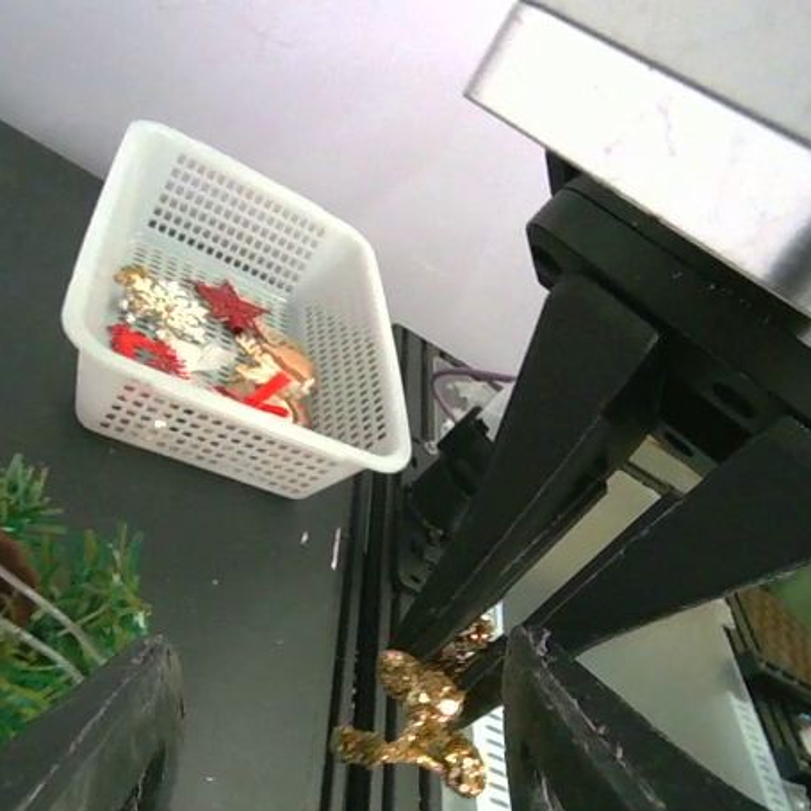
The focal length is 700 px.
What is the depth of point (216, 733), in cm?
41.9
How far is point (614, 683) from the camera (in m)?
0.67
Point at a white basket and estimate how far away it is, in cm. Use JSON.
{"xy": [184, 212], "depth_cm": 69.6}
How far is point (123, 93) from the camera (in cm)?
74.3
